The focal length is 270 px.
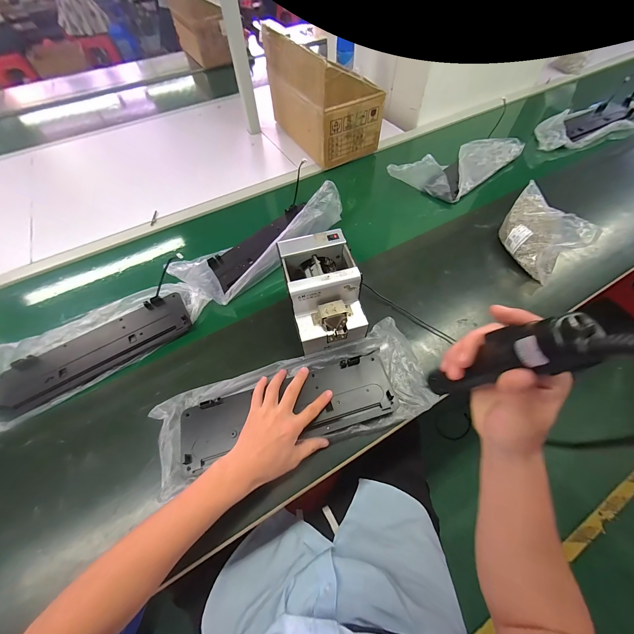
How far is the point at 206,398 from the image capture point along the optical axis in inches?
18.91

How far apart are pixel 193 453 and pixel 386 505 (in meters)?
0.361

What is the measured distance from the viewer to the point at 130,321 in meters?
0.562

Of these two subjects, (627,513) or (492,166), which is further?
(627,513)

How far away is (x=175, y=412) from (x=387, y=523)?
42.1 cm

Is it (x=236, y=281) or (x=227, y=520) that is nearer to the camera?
(x=227, y=520)

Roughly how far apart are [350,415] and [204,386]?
27.0 centimetres

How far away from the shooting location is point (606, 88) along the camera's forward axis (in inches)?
46.58

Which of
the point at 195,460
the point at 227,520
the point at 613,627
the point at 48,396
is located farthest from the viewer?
the point at 613,627

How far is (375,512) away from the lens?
49.4cm

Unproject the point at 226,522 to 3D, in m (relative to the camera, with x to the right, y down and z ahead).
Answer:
(-0.130, 0.294, 0.383)

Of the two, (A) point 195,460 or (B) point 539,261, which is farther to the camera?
(B) point 539,261

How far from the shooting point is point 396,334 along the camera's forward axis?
50.7 cm

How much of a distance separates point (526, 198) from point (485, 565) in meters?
0.710

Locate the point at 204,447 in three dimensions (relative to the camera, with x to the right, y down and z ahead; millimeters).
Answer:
(-183, 212, 437)

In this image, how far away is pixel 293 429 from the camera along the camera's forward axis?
405 millimetres

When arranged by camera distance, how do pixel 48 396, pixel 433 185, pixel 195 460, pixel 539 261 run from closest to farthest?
pixel 195 460
pixel 48 396
pixel 539 261
pixel 433 185

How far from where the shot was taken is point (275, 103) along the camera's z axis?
0.951 m

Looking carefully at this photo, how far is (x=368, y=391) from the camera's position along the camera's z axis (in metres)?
0.471

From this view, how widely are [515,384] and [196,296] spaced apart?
0.576 m

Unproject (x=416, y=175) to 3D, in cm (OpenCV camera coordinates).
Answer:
(28.3, -40.2, 76.2)

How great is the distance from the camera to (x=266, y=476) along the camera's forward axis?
0.380 metres

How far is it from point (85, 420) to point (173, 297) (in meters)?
0.273
